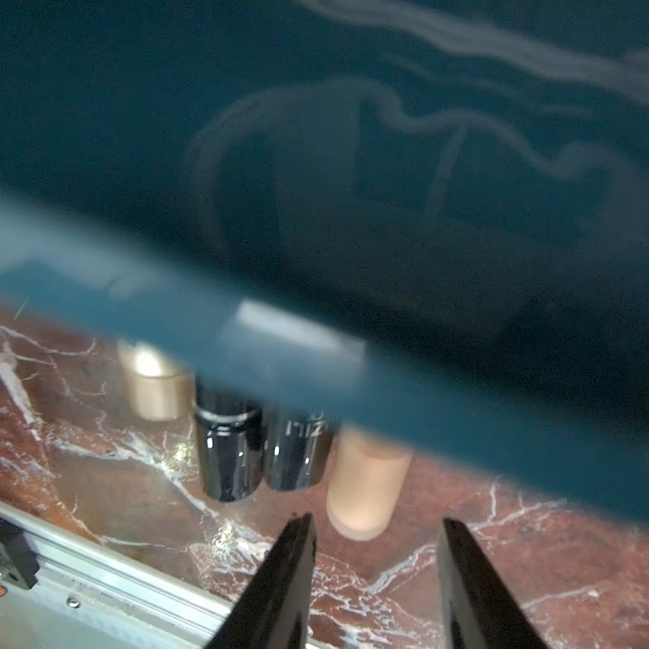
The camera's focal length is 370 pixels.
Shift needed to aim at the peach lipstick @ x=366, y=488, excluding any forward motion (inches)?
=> left: 0.1 in, then up: 0.3 in
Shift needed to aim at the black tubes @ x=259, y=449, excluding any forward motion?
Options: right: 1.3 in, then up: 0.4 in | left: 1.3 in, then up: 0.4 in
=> left: 1.3 in, then up: 0.4 in
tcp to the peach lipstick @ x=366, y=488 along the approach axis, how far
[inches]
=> 0.3 in
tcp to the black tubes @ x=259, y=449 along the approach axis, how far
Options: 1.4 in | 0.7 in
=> 0.7 in
